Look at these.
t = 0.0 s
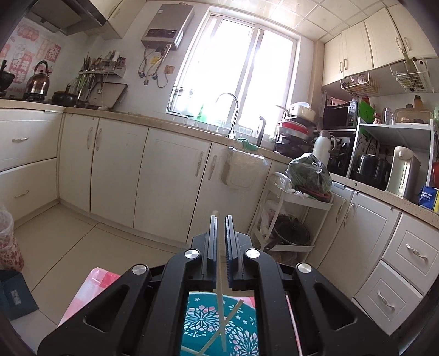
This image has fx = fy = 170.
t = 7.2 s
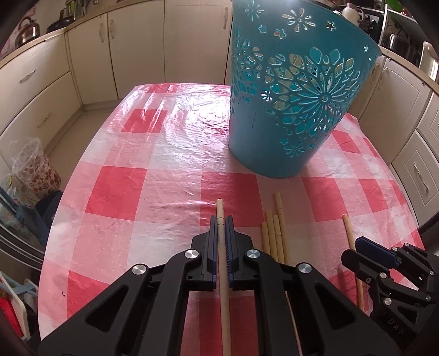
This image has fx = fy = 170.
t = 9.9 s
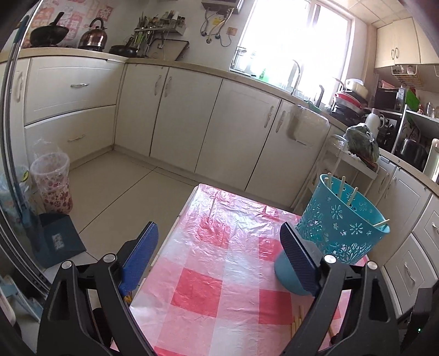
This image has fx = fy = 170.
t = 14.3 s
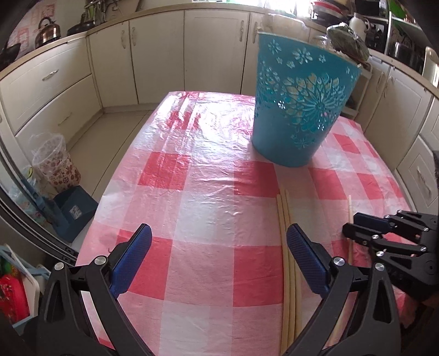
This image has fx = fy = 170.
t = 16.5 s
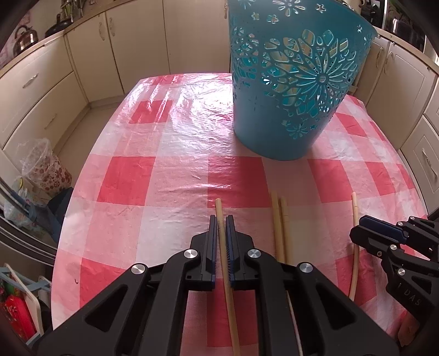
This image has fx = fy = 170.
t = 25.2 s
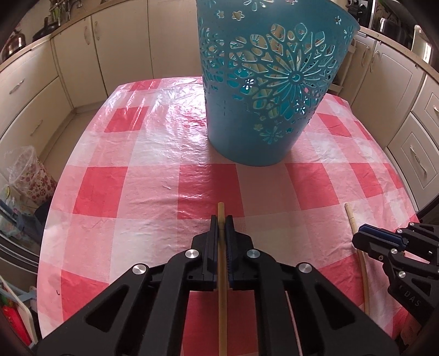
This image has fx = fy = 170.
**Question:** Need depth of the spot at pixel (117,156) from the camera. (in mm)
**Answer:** 160

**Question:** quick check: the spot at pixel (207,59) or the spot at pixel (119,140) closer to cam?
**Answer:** spot at pixel (207,59)

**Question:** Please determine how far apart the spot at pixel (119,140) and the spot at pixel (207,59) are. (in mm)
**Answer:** 137

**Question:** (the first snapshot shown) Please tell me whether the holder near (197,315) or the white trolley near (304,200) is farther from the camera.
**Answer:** white trolley

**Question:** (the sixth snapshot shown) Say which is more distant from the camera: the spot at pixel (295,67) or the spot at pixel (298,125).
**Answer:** spot at pixel (298,125)

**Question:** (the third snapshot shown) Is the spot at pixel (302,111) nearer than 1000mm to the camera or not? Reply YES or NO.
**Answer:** YES.

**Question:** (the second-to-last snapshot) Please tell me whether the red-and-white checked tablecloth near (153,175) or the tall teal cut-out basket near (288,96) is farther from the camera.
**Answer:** red-and-white checked tablecloth

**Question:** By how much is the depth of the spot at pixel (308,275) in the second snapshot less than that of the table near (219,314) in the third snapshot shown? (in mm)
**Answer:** 90

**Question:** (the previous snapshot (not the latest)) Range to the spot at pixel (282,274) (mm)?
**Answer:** 63

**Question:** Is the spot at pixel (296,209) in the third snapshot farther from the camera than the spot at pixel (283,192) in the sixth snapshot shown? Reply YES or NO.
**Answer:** YES.

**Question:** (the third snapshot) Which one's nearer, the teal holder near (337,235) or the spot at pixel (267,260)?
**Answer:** teal holder near (337,235)

